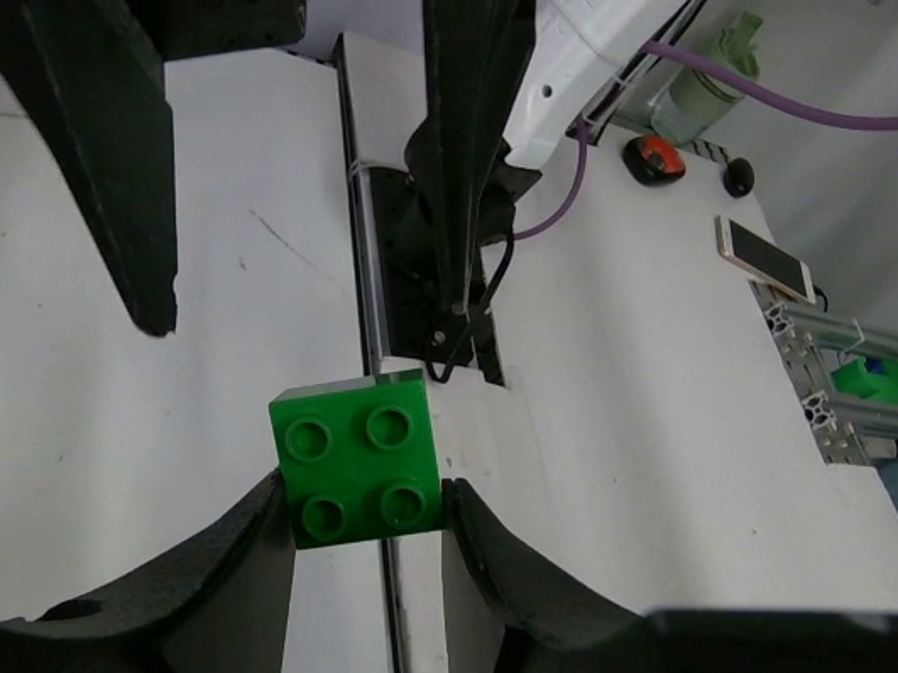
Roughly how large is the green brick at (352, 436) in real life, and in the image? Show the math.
Real size ≈ 3.2 cm
Opposite edges: (344, 382), (369, 538)
Size in the image = √((369 − 344)² + (538 − 382)²) = 158 px
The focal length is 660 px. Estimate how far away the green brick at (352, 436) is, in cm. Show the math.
Distance from the camera = focal length × real size / size in the image = 660 × 3.2 / 158 = 13.4 cm
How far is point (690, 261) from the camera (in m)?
0.77
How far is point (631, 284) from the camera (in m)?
0.69
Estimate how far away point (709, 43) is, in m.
0.86
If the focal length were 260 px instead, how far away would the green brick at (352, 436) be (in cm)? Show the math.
Distance from the camera = focal length × real size / size in the image = 260 × 3.2 / 158 = 5.3 cm
